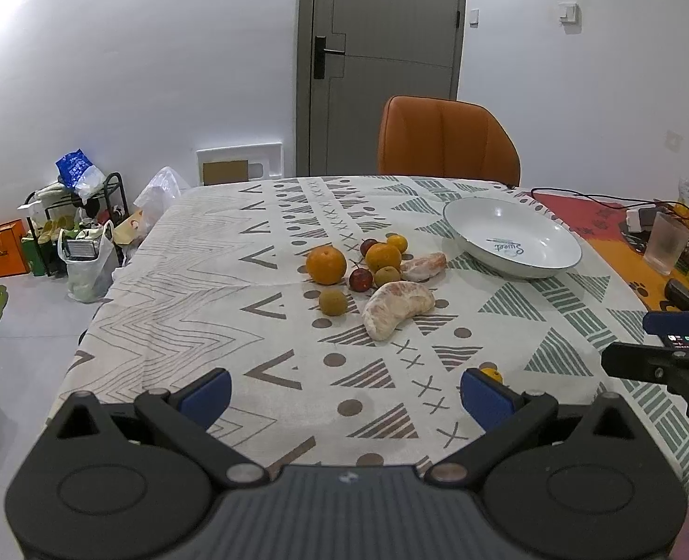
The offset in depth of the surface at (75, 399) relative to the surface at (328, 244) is -359mm.
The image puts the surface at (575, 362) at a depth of 281mm.
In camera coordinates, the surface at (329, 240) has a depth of 437mm.
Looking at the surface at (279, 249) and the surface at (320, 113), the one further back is the surface at (320, 113).
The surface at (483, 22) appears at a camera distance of 1306mm.
